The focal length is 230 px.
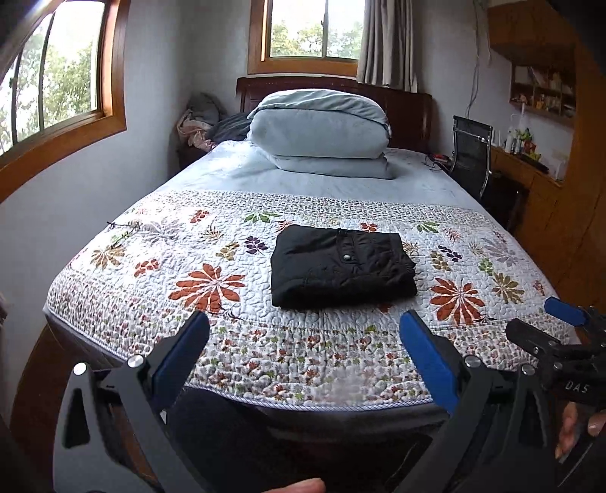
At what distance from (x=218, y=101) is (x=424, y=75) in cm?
201.6

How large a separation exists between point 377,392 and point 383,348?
0.091 m

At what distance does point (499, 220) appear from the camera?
1.313 meters

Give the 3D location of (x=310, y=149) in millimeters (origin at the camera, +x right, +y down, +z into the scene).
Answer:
(27, -494, 1082)

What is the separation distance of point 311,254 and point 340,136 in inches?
31.02

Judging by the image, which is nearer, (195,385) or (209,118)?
(195,385)

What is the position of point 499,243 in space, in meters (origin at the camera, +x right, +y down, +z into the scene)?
(0.768, -0.025, 0.683)

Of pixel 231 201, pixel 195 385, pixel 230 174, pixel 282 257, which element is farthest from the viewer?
pixel 230 174

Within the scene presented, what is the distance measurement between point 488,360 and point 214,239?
0.781 metres

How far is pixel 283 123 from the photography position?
39.53 inches

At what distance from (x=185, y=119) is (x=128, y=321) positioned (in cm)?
200.4

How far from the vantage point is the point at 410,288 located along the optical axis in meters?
0.490

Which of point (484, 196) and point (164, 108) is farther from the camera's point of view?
point (164, 108)

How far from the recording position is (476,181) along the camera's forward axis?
50.23 inches

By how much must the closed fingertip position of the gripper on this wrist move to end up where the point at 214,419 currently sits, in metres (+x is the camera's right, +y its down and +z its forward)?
(-0.130, 0.211, 0.121)

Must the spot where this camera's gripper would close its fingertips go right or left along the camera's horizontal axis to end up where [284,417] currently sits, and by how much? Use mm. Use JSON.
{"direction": "left", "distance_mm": 35}

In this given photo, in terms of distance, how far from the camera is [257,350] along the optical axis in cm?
38.5

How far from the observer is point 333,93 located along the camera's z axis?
104.5 centimetres

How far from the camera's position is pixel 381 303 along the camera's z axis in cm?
49.0

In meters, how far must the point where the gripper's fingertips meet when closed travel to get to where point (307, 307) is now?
0.354

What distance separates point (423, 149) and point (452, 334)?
200.5cm

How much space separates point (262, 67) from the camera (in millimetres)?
1671

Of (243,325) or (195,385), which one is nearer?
(195,385)

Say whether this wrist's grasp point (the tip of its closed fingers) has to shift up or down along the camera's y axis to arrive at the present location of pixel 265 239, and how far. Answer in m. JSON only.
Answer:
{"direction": "up", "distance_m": 0.065}

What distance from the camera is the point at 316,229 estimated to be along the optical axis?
593mm

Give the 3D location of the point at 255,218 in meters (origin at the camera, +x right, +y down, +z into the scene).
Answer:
(-0.170, -0.106, 0.781)

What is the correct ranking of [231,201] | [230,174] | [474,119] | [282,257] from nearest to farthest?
[282,257] → [231,201] → [230,174] → [474,119]
